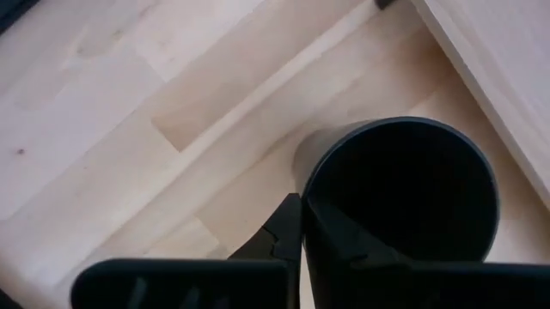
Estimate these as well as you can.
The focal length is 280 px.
closer to camera (the spot at pixel column 473, row 249 vs the spot at pixel column 107, row 64) - the spot at pixel column 473, row 249
measured distance the spot at pixel column 473, row 249 to the spot at pixel column 520, row 40 - 16.7 centimeters
viewer distance to the spot at pixel column 518, row 150 - 20.3 centimeters
the spot at pixel column 275, row 151 camera depth - 23.1 centimeters
the spot at pixel column 518, row 150 distance from the spot at pixel column 275, row 151 - 18.2 centimeters
distance the spot at pixel column 19, row 163 to the spot at pixel column 107, row 64 - 10.5 centimeters
lens-to-spot at pixel column 520, row 40 distance - 18.9 centimeters
